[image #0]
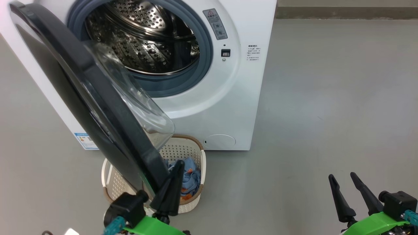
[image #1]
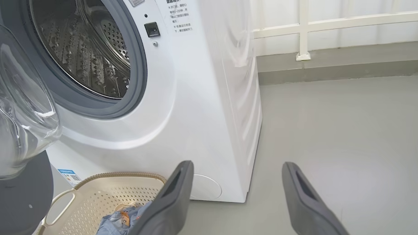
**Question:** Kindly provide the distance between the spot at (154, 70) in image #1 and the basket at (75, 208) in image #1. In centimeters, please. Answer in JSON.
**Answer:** {"answer_cm": 43.8}

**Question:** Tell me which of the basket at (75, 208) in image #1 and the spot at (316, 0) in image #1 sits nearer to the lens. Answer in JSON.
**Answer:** {"answer": "basket at (75, 208) in image #1"}

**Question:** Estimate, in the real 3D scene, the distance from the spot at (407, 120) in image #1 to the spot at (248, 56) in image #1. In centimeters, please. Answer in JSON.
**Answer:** {"answer_cm": 58.3}

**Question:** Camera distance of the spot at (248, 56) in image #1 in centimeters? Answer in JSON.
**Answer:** {"answer_cm": 63.2}

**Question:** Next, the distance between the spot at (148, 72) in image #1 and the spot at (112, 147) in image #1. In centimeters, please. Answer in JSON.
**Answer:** {"answer_cm": 24.5}

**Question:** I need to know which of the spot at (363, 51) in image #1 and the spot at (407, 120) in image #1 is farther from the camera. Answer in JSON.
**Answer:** {"answer": "spot at (363, 51) in image #1"}

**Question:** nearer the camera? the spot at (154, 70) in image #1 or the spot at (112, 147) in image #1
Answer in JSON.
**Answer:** {"answer": "spot at (154, 70) in image #1"}

